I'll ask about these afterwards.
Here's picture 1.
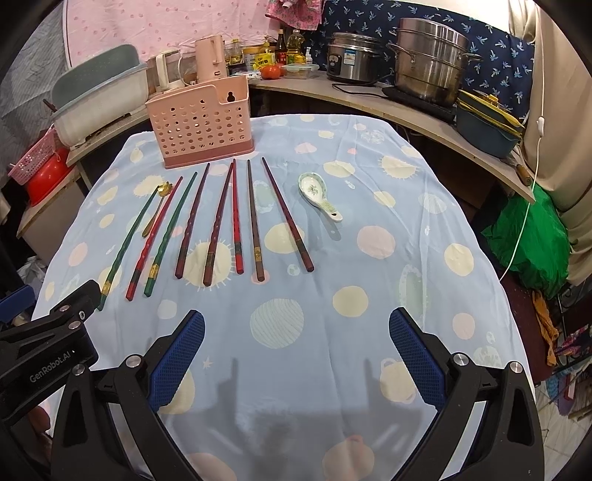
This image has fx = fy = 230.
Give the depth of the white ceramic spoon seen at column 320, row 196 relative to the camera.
30.4 cm.
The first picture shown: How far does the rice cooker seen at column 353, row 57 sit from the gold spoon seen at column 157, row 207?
96.3 cm.
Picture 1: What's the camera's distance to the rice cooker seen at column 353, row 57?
70.3 cm.
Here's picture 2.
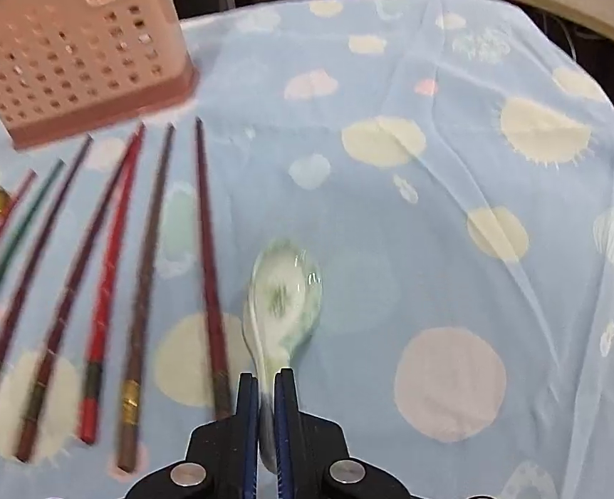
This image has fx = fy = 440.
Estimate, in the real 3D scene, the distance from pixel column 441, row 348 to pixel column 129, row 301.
15.1 cm.
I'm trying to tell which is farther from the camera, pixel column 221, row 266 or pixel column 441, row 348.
Pixel column 221, row 266.
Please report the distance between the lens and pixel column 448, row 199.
22.1 cm.
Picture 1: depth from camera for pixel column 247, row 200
30.6 cm.
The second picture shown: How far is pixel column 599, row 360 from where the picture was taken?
15.5 cm.
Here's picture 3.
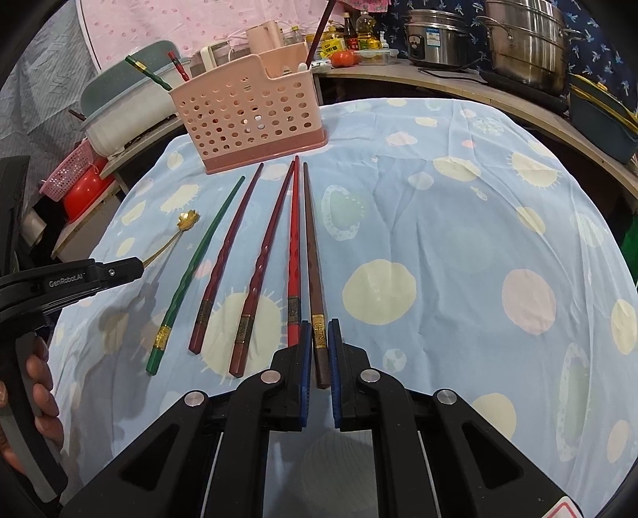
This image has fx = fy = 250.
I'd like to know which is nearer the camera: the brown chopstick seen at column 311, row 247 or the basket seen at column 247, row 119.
The brown chopstick.
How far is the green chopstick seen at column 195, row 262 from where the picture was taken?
19.7 cm.
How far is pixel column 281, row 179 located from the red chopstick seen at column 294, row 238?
10.2 cm.
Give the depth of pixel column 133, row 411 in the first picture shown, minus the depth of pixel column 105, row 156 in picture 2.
-26.0 cm.
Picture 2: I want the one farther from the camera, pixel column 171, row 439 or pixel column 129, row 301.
Pixel column 129, row 301.
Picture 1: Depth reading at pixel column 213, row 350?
17.6 cm.
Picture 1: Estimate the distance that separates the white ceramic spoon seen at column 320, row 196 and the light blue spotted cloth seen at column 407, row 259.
14.1 cm.
